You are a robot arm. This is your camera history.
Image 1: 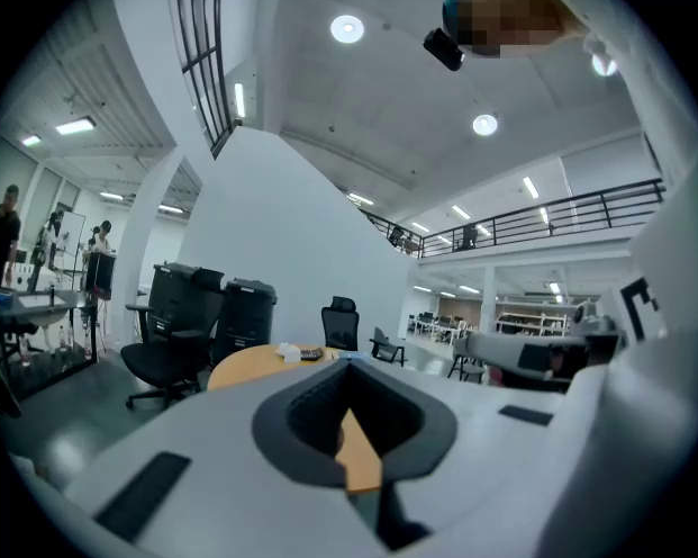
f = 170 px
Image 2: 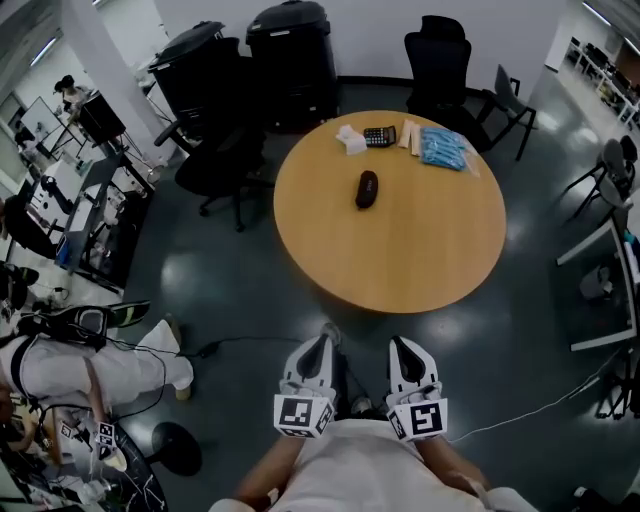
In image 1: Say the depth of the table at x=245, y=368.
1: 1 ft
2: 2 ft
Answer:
2
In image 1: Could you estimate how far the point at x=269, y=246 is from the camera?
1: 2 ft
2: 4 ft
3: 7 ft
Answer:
3
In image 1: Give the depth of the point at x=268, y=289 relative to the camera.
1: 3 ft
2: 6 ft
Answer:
2
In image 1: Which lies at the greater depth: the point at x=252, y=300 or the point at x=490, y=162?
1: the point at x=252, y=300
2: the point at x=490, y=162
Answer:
2
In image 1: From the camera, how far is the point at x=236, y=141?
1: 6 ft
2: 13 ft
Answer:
1
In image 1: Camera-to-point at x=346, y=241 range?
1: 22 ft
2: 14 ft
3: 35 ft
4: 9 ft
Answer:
4
